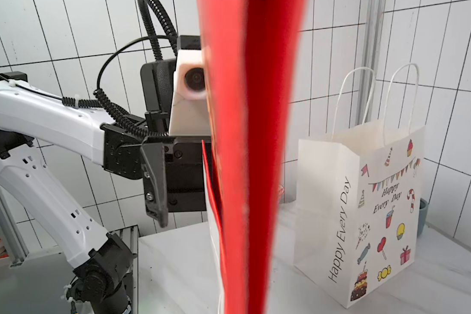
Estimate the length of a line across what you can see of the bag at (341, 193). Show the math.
Real span ≈ 22.6 cm
Edge pixels: (297, 191), (418, 197)
Span in pixels = √((418 - 297)² + (197 - 191)²) = 121 px
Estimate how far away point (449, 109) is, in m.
0.631
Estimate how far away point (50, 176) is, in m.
0.456
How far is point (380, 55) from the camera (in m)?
0.781
